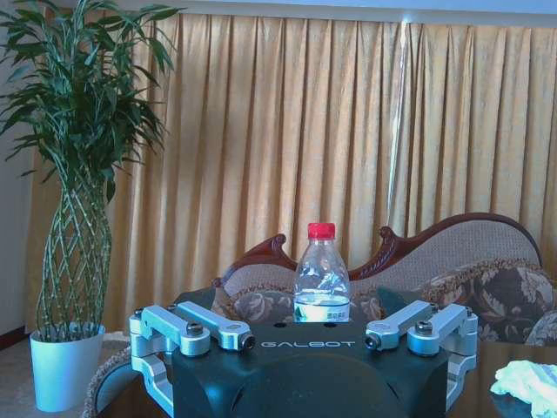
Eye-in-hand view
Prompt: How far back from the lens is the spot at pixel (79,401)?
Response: Approximately 167 centimetres.

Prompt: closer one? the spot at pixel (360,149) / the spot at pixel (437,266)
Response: The spot at pixel (437,266).

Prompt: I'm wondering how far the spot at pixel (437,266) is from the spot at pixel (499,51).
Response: Approximately 167 centimetres.

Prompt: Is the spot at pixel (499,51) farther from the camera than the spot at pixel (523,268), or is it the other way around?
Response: The spot at pixel (499,51).

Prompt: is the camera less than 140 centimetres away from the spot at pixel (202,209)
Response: No.

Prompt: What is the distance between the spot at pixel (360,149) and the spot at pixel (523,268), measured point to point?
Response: Approximately 119 centimetres.

